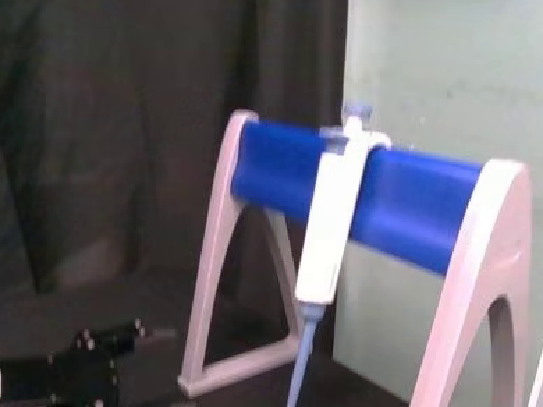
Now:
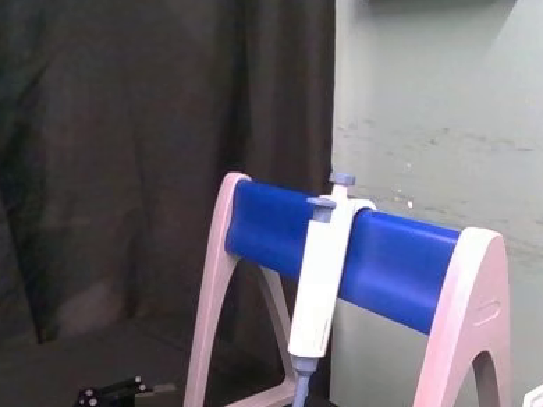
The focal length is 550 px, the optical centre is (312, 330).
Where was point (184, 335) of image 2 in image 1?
[186, 290]
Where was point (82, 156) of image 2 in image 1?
[83, 100]
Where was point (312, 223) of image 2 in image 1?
[325, 156]
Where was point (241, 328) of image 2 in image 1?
[244, 287]
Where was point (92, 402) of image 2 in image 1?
[89, 344]
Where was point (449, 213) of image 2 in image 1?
hidden
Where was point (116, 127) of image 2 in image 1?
[118, 70]
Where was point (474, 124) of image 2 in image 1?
[492, 76]
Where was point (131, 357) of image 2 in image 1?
[131, 310]
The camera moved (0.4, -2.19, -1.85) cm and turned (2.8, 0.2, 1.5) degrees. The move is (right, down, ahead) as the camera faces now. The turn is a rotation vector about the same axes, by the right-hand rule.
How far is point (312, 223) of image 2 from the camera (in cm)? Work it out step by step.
Match in image 1: (325, 156)
Lens distortion: small
Corrected for the turn = (325, 156) rotated by (-2.8, -0.2, -1.5) degrees = (319, 185)
Disparity in y = 185 - 223 = -38 px
Pixels from centre = 185 - 330 = -145 px
Depth = (focal length * move down - pixels from centre * move ahead) / disparity = (550 * (-2.19) - (-145) * (-1.85)) / (-38) = (-1204.5 - 268.25) / (-38) = -1472.75 / (-38) = 38.8 cm
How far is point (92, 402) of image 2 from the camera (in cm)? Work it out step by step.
Match in image 1: (89, 344)
Lens distortion: small
Corrected for the turn = (89, 344) rotated by (-2.8, -0.2, -1.5) degrees = (87, 377)
Disparity in y = 377 - 402 = -25 px
Pixels from centre = 377 - 330 = 47 px
Depth = (focal length * move down - pixels from centre * move ahead) / disparity = (550 * (-2.19) - 47 * (-1.85)) / (-25) = (-1204.5 - (-86.95)) / (-25) = -1117.55 / (-25) = 44.7 cm
